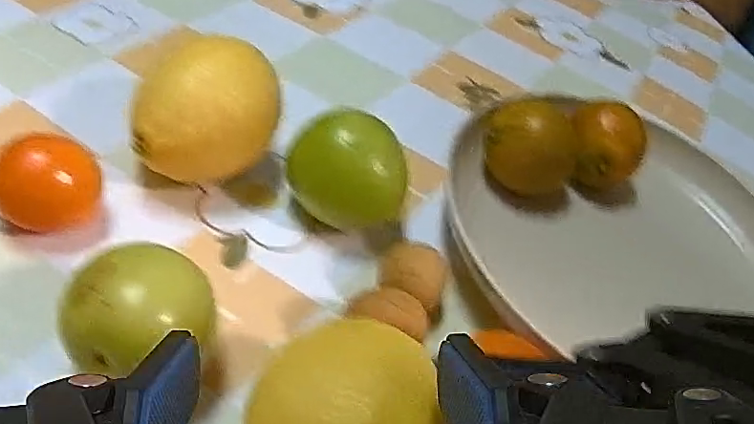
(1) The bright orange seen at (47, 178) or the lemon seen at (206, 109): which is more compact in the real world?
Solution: The bright orange
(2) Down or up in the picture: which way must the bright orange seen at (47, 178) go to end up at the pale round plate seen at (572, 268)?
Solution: Down
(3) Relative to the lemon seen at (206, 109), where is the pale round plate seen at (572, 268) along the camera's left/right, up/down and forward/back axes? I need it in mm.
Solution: 150mm to the right, 64mm down, 37mm forward
